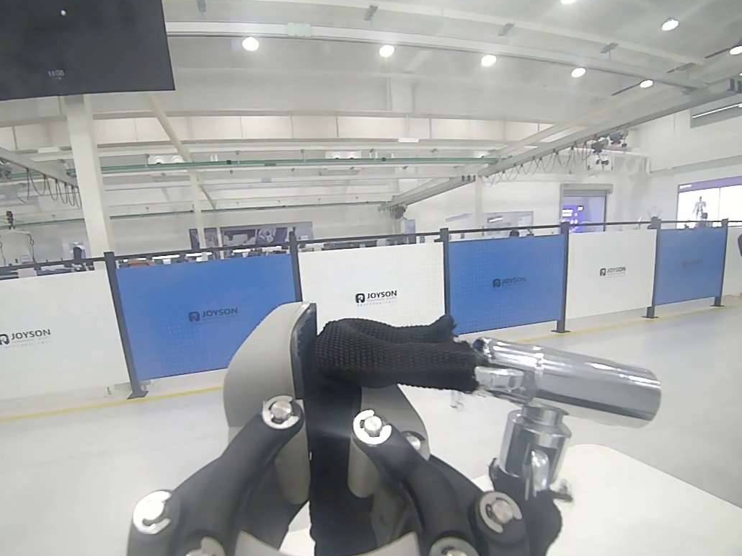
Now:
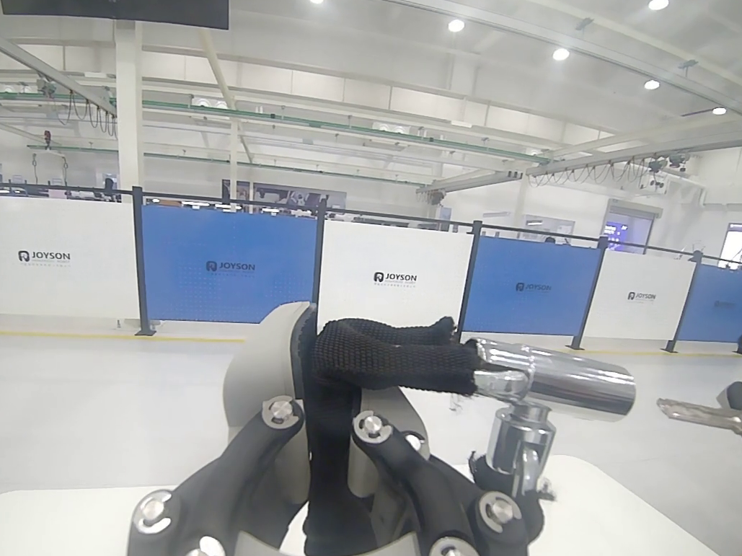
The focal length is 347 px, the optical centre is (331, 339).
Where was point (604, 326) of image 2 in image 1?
[583, 305]
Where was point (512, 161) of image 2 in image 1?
[463, 166]
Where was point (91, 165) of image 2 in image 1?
[56, 237]
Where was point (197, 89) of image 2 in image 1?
[152, 148]
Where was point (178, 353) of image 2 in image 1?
[174, 409]
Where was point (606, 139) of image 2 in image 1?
[546, 130]
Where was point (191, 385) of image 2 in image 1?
[193, 440]
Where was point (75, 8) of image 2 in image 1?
[21, 90]
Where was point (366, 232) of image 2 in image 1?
[339, 257]
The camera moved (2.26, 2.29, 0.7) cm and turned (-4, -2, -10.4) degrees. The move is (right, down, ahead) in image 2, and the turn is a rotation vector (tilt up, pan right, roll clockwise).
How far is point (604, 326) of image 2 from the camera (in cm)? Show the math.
In image 1: (583, 305)
Lens distortion: too large to triangulate
Depth by eye ≈ 346.6 cm
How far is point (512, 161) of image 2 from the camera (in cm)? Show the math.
In image 1: (463, 166)
Lens distortion: small
Without the rotation = (463, 166) rotated by (4, 2, 10.4) degrees = (515, 161)
Shift in x = 515 - 512 = 3 px, too small to triangulate
Depth by eye ≈ 561.7 cm
